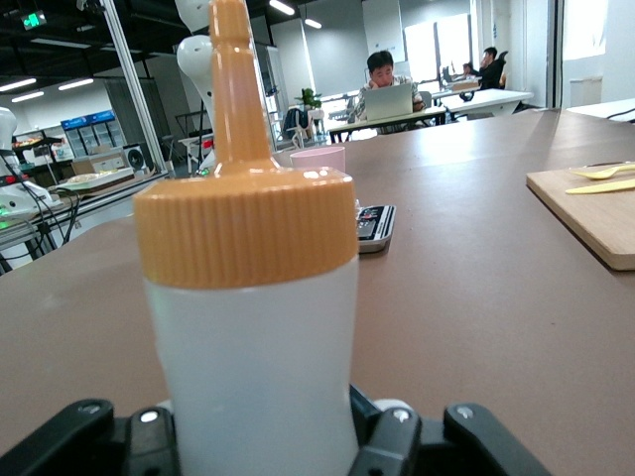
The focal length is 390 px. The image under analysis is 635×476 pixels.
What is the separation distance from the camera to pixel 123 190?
173.9 centimetres

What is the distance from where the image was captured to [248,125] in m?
0.086

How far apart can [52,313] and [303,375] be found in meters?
0.512

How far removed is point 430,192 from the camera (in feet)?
2.222

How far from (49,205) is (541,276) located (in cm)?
168.0

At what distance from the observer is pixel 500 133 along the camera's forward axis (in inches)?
45.07

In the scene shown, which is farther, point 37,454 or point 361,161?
point 361,161

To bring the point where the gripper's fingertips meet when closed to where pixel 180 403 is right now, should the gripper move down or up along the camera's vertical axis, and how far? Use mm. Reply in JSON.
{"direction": "up", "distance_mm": 22}

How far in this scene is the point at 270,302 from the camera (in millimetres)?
74

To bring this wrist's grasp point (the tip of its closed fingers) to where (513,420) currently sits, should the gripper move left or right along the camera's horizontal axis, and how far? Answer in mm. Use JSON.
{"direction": "right", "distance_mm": 118}

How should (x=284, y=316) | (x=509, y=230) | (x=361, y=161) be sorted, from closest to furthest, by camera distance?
(x=284, y=316), (x=509, y=230), (x=361, y=161)

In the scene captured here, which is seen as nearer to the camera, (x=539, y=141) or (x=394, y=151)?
(x=539, y=141)

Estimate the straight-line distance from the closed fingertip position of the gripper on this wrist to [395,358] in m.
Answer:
0.135

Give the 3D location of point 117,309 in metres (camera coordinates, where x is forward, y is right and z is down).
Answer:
(0.447, -0.237, 0.082)

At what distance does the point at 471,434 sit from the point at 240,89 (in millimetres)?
99

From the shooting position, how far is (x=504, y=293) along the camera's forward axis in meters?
0.335

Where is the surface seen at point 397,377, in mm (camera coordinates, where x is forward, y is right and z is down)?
(261, 53, 94)

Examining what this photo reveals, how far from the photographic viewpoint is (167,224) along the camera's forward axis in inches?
2.84

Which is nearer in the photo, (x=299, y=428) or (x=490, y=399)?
(x=299, y=428)

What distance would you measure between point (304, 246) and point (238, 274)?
1.4 centimetres

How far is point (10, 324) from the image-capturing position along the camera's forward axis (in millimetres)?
463

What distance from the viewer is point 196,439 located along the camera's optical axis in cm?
8.6

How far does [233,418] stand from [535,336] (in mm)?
263

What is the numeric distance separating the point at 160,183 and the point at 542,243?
1.417ft

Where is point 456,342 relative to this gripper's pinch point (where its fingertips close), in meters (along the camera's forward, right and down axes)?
(0.120, 0.112, 0.017)

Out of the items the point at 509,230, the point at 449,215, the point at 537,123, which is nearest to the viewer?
the point at 509,230

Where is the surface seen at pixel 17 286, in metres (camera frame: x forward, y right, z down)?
(0.602, -0.479, 0.074)
